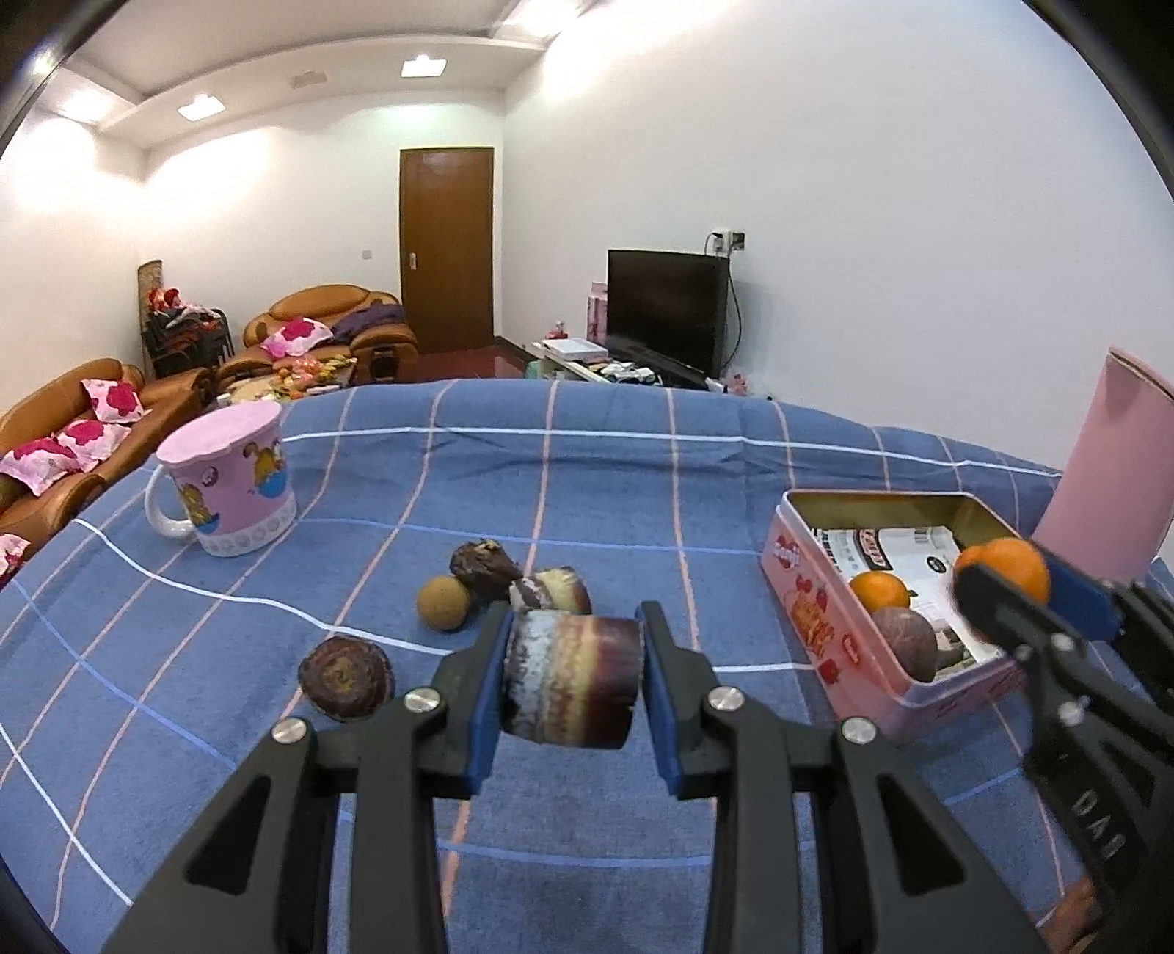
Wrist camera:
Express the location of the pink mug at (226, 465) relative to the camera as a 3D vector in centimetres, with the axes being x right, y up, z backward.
(-21.8, 2.3, -22.0)
